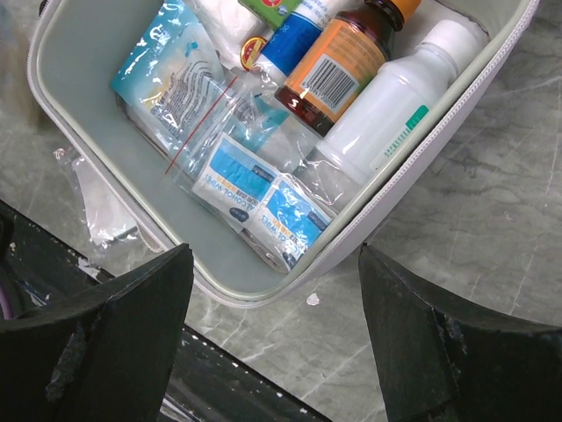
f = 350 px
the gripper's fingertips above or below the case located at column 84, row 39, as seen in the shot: below
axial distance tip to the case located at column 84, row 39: 18 cm
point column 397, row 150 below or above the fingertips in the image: above
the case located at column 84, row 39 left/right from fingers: 15 cm to the left
